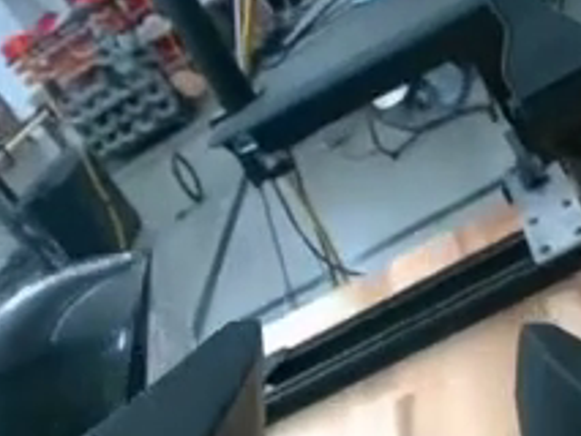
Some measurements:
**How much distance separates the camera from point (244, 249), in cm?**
Close to 374.2 centimetres.

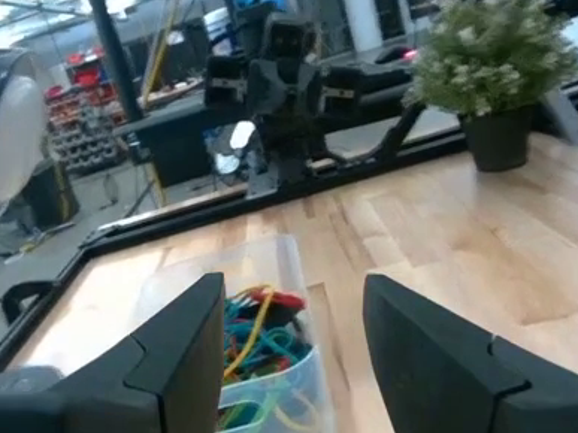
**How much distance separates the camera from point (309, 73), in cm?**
Close to 54.3 centimetres.

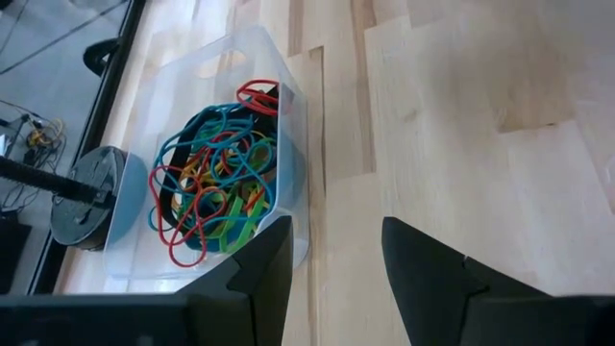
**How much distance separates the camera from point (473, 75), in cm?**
Close to 23.9 centimetres.

